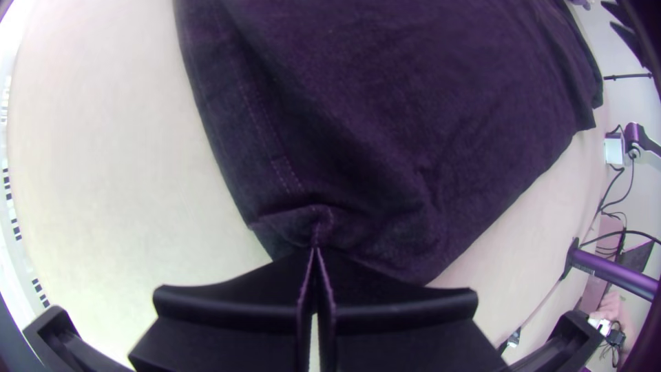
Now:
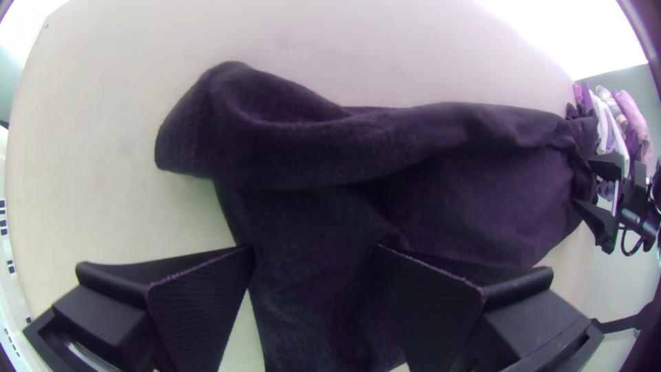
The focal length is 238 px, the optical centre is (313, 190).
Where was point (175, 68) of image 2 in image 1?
out of view
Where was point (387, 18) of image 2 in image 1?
out of view
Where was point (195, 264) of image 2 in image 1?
on the gripper
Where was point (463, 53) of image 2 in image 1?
out of view
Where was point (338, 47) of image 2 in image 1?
out of view
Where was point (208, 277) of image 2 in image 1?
on the gripper
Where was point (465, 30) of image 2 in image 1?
out of view
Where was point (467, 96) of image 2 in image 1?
out of view
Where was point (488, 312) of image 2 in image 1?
on the gripper
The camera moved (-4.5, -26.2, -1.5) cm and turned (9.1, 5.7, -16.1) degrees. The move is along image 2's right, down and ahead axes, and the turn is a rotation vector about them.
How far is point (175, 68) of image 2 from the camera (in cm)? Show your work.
Same point in image 1: out of view, so can't triangulate
Estimated depth: about 10.7 cm
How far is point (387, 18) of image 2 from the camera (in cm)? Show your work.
Same point in image 1: out of view, so can't triangulate
Estimated depth: about 13.5 cm
